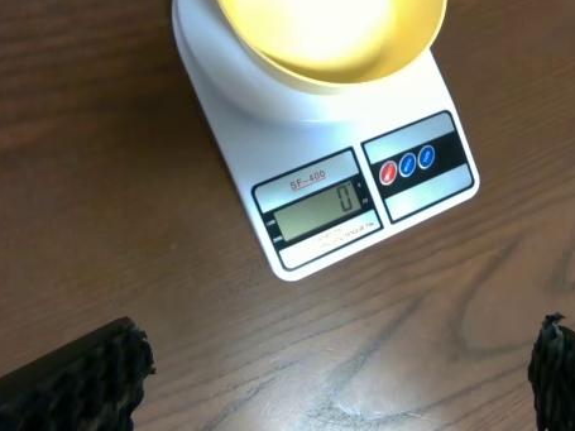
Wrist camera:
> How big is the gap between the gripper tips and the display at 321,210 (centimetres)?
approx. 15.7 cm
> fingertips—the pale yellow bowl at 329,28 distance (centimetres)?
approx. 19.4 cm
